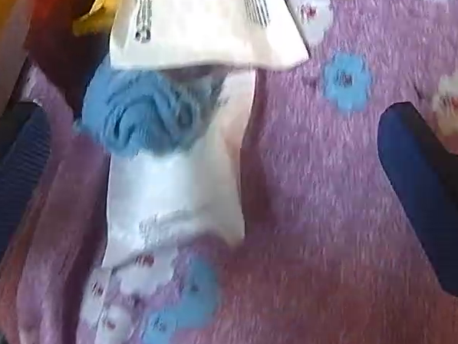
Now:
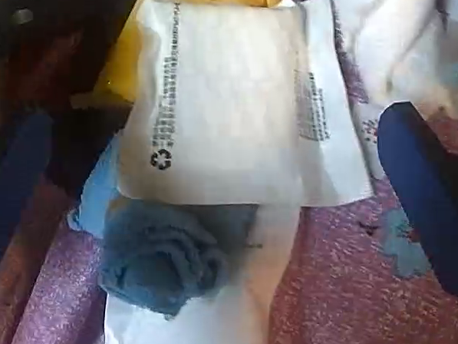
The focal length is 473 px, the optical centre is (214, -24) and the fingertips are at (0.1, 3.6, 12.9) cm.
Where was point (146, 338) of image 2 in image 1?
[142, 205]
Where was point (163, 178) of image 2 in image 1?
[146, 48]
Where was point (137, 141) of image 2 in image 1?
[126, 26]
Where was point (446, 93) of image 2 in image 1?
out of view
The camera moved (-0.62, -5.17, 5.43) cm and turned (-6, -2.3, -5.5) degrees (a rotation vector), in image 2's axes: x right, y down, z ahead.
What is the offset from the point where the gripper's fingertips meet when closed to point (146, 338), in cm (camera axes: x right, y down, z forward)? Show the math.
Same point in image 1: (142, 205)
Lens distortion: too large to triangulate
Depth by eye ≈ 12.3 cm
Right of the camera ≈ -2.3 cm
Down from the camera ≈ 12.1 cm
From the fingertips = (right, down, depth) - fingertips = (-2.3, 12.1, 12.3) - (0.1, 3.6, 12.9) = (-2.4, 8.5, -0.6) cm
Between the fingers? no
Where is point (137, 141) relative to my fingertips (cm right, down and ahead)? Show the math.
Same point in image 1: (126, 26)
Lens distortion: large, but it has little effect on this depth
Corrected for the turn = (126, 26) rotated by (6, 2.3, 5.5) degrees = (144, -31)
Disparity in y = -31 - 141 = -172 px
Pixels from centre = -31 - (-24) = -7 px
Depth = (focal length * move down - pixels from centre * move ahead) / disparity = (473 * (-5.17) - (-7) * 5.43) / (-172) = (-2445.41 - (-38.01)) / (-172) = -2407.4 / (-172) = 14.0 cm
Right of the camera ≈ -2.4 cm
Down from the camera ≈ 5.1 cm
From the fingertips = (right, down, depth) - fingertips = (-2.4, 5.1, 14.0) - (0.1, 3.6, 12.9) = (-2.5, 1.5, 1.1) cm
Between the fingers? maybe
